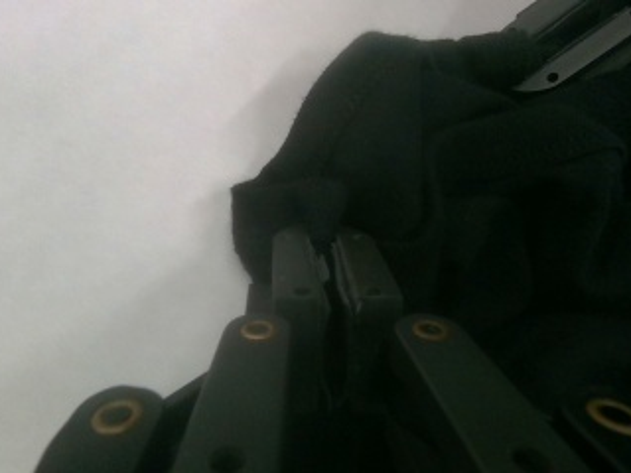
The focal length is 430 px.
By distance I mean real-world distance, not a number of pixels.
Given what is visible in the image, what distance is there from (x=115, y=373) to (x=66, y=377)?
1.1cm

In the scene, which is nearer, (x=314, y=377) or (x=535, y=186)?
(x=314, y=377)

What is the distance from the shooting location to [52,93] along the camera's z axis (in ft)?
0.388

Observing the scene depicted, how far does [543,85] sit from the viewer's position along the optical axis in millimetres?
123

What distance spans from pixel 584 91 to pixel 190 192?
11.1 cm

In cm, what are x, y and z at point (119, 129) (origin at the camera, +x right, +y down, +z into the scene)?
(-5.8, -3.2, 12.1)

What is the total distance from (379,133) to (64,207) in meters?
0.083

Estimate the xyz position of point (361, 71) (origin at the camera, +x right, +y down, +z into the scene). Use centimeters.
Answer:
(1.1, -4.0, 10.6)

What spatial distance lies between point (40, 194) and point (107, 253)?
24 millimetres

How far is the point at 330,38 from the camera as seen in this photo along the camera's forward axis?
15.9 cm

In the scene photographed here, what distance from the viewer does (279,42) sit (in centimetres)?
15.1

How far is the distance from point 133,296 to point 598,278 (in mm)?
117

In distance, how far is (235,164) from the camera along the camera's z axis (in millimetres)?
128

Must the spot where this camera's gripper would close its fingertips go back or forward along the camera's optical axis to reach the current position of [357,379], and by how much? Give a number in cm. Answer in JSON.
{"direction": "back", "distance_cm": 3.4}

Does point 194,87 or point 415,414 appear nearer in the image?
point 415,414

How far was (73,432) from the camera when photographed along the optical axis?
0.052 m

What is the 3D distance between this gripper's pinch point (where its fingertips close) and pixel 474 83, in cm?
6.7

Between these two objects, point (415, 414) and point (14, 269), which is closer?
point (415, 414)

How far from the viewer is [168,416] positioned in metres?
0.059

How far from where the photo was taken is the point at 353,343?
78 mm

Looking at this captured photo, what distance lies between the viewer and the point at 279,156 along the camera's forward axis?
10.5cm

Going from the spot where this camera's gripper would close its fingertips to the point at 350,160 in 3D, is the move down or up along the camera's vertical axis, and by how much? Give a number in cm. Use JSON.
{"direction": "up", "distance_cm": 2.5}

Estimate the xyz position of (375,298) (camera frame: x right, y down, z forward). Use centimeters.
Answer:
(1.0, 1.1, 7.7)

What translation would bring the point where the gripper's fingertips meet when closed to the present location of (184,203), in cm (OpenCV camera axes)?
(-3.7, -1.7, 0.4)

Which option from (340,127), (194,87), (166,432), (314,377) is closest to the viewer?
(166,432)

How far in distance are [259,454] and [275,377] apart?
0.014 m

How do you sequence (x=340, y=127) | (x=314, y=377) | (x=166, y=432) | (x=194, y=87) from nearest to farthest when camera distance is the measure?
(x=166, y=432) < (x=314, y=377) < (x=340, y=127) < (x=194, y=87)
